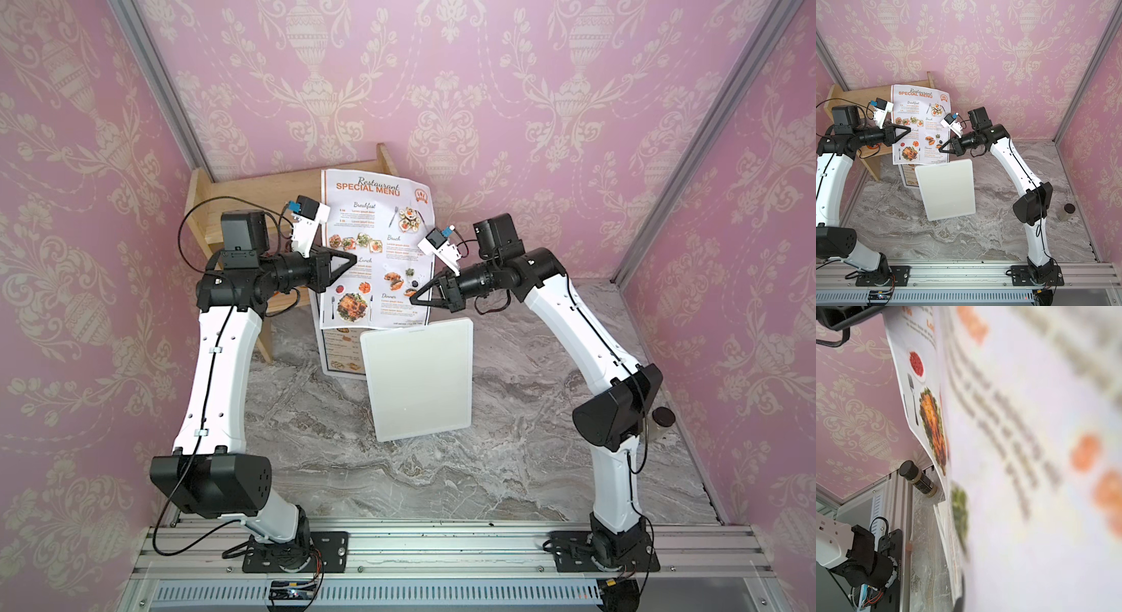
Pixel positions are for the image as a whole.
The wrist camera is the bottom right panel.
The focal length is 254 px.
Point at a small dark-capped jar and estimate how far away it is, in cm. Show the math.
Position in the image: (919, 479)
Edge pixels: (901, 464), (935, 492)
Apparent span = √((935 - 901)² + (492 - 464)²) = 44 px
Physical span ≈ 11.2 cm
Distance from the camera = focal length · physical span / apparent span = 254 · 11.2 / 44 = 64.7 cm
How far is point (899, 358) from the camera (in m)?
0.183
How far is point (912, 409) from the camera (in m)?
0.211
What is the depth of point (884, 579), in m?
0.545
